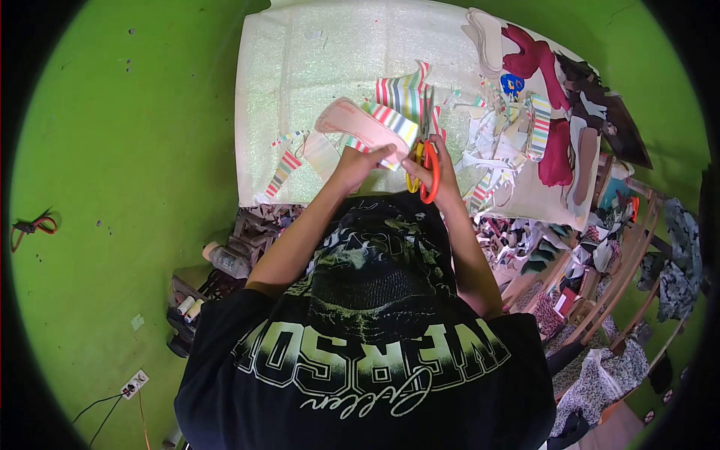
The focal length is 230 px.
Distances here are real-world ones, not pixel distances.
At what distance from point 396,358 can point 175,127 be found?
2.912 ft

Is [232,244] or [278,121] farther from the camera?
[232,244]

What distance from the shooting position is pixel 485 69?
0.44 metres

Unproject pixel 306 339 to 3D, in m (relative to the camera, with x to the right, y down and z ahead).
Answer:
(-0.056, 0.111, 0.193)

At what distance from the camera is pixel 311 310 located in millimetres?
229

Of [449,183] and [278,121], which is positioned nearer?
[449,183]

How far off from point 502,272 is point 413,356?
161.5 centimetres

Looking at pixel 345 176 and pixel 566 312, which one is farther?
pixel 566 312

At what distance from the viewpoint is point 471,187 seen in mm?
571

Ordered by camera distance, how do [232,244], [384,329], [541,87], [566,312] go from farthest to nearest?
1. [232,244]
2. [566,312]
3. [541,87]
4. [384,329]

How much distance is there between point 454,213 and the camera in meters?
0.38

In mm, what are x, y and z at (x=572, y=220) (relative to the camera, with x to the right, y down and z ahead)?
(714, -8, 558)

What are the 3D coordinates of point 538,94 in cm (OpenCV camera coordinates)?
(48.3, -35.8, 43.4)

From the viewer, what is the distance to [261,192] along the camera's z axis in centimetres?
61.0

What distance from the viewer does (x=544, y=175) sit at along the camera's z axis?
524mm

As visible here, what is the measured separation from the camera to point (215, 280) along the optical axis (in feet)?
3.78

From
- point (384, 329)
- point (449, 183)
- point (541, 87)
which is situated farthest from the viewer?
point (541, 87)

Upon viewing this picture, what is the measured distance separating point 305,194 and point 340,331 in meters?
0.46

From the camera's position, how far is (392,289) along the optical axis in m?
0.27

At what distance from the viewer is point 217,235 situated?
1.34m

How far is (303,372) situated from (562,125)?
0.83 m

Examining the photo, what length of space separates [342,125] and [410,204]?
235mm

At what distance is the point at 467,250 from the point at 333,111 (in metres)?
0.33
